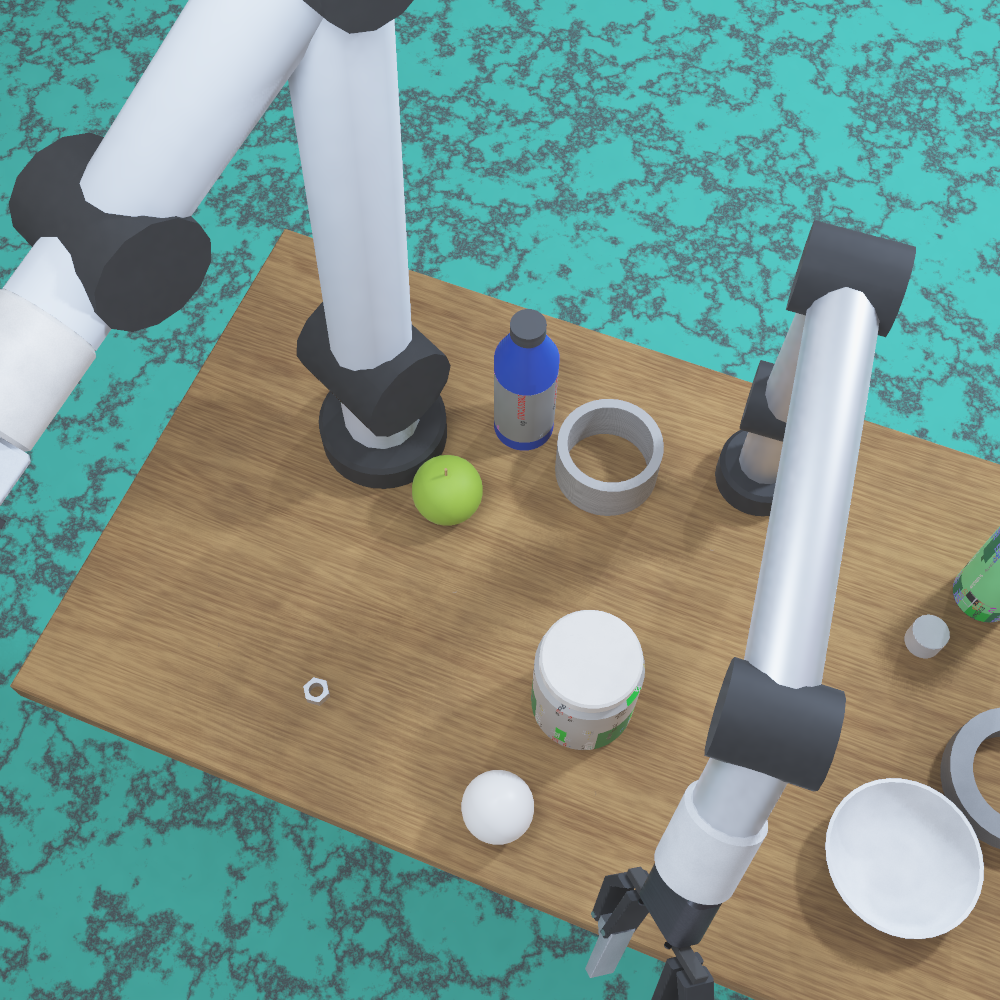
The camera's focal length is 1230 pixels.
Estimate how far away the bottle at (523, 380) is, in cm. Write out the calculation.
Physical size ≈ 5.4 cm
Edge pixels: (494, 380), (557, 380)
Size in pixels = 557 - 494 = 63 px
Distance from the camera = focal length · physical size / size in pixels = 1230 · 5.4 / 63 = 105.4 cm
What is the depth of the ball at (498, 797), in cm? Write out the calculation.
Physical size ≈ 5.5 cm
Edge pixels: (498, 770), (498, 844)
Size in pixels = 844 - 770 = 74 px
Distance from the camera = focal length · physical size / size in pixels = 1230 · 5.5 / 74 = 91.4 cm
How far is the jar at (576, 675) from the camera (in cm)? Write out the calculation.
Physical size ≈ 8.2 cm
Edge pixels: (534, 662), (637, 696)
Size in pixels = √((637 - 534)² + (696 - 662)²) = 108 px
Distance from the camera = focal length · physical size / size in pixels = 1230 · 8.2 / 108 = 93.4 cm
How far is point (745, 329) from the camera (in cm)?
231.8
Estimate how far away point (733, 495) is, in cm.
108.7
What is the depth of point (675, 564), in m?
1.08
